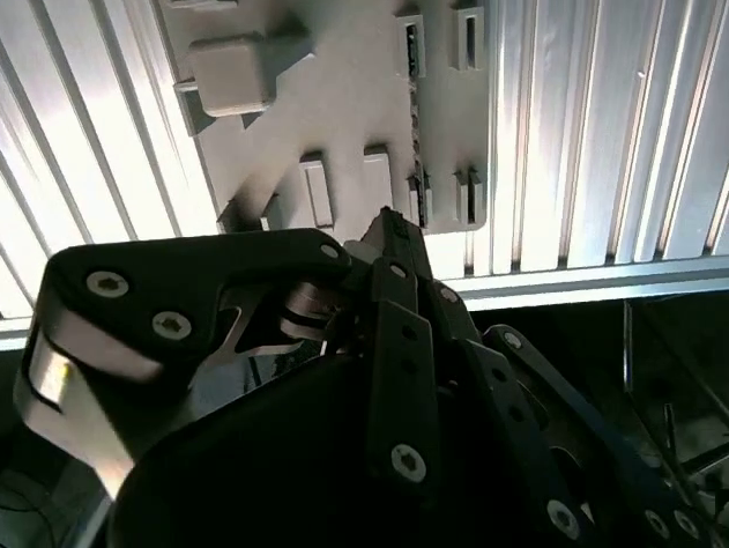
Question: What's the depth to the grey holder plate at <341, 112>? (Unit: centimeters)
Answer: 32.0 cm from the camera.

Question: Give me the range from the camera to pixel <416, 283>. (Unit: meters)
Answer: The depth is 0.126 m.

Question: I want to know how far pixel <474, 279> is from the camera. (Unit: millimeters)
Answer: Roughly 398 mm.

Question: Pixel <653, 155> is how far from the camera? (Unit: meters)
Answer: 0.336 m, roughly.

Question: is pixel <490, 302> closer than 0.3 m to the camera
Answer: no

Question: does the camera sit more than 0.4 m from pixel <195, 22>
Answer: no

